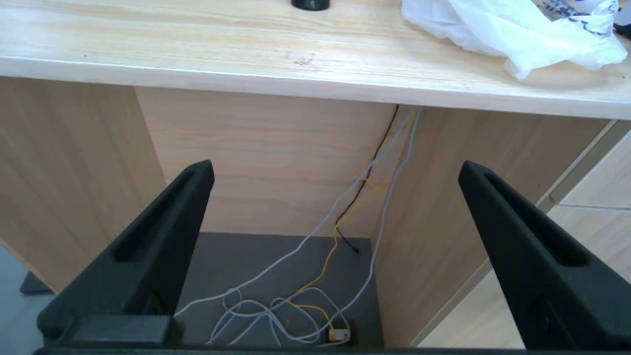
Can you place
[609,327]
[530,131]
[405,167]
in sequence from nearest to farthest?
1. [609,327]
2. [530,131]
3. [405,167]

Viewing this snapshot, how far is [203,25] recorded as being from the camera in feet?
1.117

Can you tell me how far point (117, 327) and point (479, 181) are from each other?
4.63 inches

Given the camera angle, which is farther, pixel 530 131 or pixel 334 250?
pixel 334 250

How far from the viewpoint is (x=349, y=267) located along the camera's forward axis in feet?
3.815

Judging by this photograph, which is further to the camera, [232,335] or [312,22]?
[232,335]

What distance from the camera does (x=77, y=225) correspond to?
621 millimetres

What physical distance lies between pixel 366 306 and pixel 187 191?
3.588 feet

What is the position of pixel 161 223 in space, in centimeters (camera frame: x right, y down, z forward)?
(-4.4, 1.2, 9.6)

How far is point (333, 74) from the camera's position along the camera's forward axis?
295mm

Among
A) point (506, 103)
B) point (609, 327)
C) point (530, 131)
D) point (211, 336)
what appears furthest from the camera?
point (211, 336)

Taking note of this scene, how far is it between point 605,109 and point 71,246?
82.7 centimetres

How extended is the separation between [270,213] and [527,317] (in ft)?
3.570

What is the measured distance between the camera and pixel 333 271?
3.770 feet

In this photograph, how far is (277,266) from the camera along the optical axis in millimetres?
1149

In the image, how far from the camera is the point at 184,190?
0.356 ft

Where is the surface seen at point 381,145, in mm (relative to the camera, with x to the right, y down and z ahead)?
(201, -107, 912)

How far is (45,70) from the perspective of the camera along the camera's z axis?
10.87 inches

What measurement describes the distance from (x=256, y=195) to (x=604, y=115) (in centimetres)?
90.9

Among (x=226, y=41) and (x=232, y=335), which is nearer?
(x=226, y=41)

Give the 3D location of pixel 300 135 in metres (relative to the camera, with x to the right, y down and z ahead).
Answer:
(-0.027, -0.133, 0.903)

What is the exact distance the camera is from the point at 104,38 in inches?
12.07

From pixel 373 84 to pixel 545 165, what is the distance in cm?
29.3
